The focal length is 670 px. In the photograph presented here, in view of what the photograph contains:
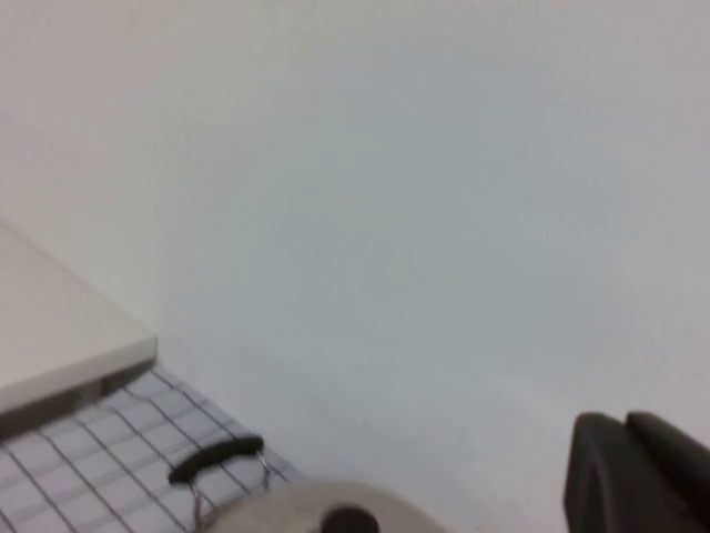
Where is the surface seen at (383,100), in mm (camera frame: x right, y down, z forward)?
(24, -142, 532)

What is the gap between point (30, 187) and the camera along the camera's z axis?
0.967 metres

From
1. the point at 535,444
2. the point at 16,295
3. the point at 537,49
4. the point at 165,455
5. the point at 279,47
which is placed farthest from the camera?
the point at 16,295

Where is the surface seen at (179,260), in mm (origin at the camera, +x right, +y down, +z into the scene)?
(-199, -24, 771)

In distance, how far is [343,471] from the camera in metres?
0.666

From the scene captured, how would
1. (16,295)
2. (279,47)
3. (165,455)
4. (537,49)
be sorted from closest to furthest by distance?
(537,49) → (279,47) → (165,455) → (16,295)

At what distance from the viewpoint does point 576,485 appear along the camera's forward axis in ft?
0.372

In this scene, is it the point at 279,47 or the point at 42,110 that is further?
the point at 42,110

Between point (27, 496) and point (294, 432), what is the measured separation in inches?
10.07

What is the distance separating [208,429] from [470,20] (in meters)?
0.510

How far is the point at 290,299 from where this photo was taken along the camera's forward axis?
0.660m

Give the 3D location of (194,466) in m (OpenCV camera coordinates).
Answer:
(-0.116, 0.137, 0.498)

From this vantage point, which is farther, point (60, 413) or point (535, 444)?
point (60, 413)

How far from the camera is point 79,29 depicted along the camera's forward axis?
31.22 inches

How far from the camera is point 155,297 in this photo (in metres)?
0.822

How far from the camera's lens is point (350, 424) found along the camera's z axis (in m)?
0.645

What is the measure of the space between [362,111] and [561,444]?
0.301 m

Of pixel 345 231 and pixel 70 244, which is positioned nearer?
pixel 345 231

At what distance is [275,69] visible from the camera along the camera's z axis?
1.970ft

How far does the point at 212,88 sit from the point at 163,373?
14.14 inches

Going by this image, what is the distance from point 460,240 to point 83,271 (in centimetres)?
60.9

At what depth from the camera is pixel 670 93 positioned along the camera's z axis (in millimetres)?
399

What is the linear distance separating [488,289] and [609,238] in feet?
0.326
